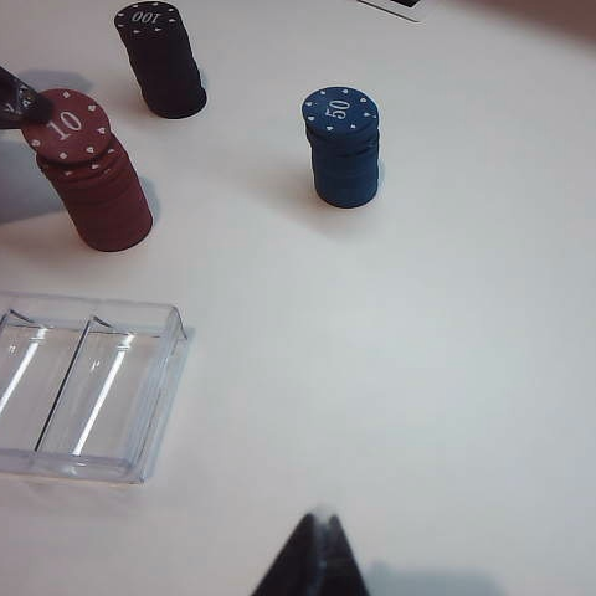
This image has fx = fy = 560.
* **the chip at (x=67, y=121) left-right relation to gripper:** left
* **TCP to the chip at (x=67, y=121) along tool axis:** 21 centimetres
